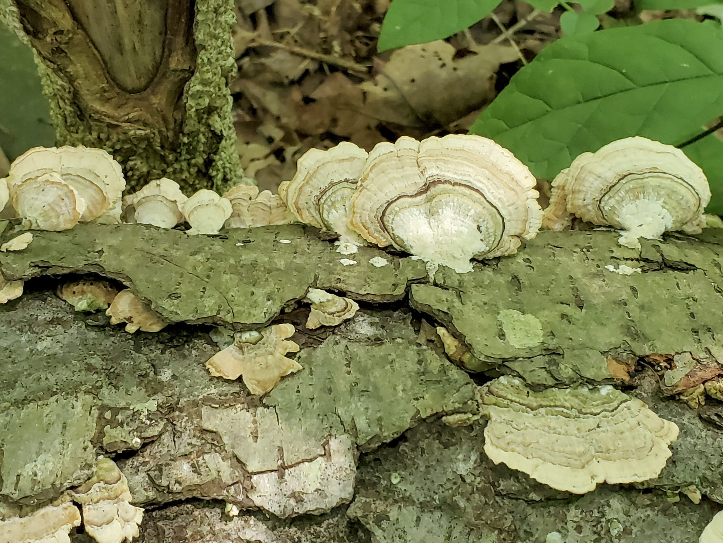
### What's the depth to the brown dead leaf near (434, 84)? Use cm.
37.6

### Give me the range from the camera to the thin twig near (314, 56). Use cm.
38.9

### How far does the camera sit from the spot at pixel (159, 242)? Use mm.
205

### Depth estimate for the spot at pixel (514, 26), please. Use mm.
391

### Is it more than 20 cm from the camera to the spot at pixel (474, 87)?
yes

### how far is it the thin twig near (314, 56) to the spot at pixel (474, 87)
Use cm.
9.0

